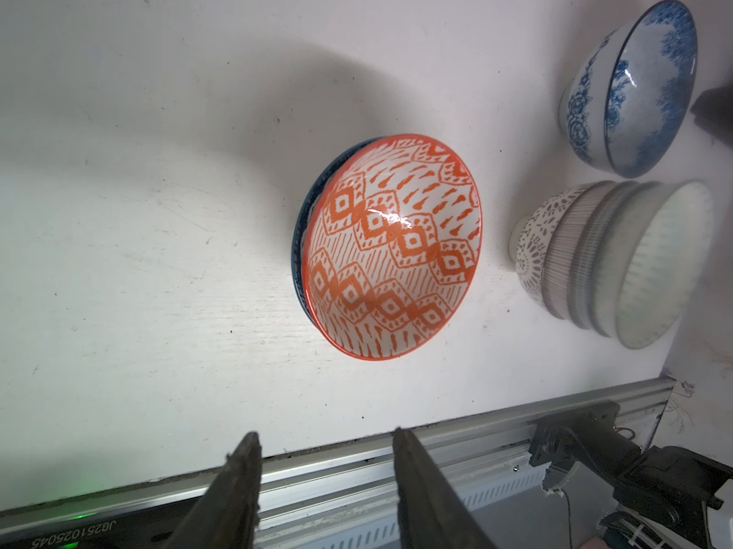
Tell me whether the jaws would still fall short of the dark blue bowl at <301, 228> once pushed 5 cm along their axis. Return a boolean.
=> true
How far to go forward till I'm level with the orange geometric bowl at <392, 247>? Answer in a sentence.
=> That'd be 14.3 cm.
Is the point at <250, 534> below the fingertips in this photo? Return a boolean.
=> True.
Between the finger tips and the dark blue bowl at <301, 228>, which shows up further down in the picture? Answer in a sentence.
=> The finger tips are further down in the picture.
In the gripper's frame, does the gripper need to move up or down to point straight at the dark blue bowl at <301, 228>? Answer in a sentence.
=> Move the gripper up.
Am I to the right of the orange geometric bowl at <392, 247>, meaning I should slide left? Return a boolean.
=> false
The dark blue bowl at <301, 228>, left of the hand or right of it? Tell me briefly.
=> Left.
